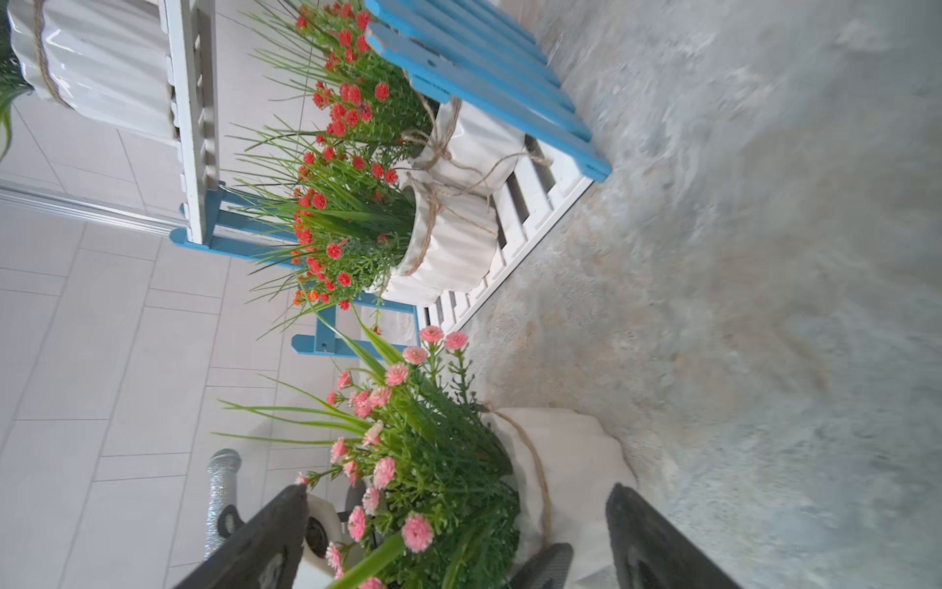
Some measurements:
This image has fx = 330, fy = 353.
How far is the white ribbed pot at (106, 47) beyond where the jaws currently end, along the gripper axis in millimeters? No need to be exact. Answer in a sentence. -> Along where the gripper points, the separation between its tips and the white ribbed pot at (106, 47) is 212 mm.
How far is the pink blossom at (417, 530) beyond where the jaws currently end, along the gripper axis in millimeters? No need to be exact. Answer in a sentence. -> Along where the gripper points, the separation between its tips and the pink blossom at (417, 530) is 11 mm.
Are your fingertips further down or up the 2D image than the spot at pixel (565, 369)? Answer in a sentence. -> The fingertips are further down in the 2D image.
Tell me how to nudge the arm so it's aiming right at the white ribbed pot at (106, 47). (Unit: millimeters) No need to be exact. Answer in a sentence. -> For the TCP to aim directly at the white ribbed pot at (106, 47), the required in-plane correction is 242 mm left and 138 mm up.
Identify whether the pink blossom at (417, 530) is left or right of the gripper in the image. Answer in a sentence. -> With the gripper as reference, the pink blossom at (417, 530) sits to the left.
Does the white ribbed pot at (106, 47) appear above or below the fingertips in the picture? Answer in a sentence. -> In the picture, the white ribbed pot at (106, 47) is above the fingertips.
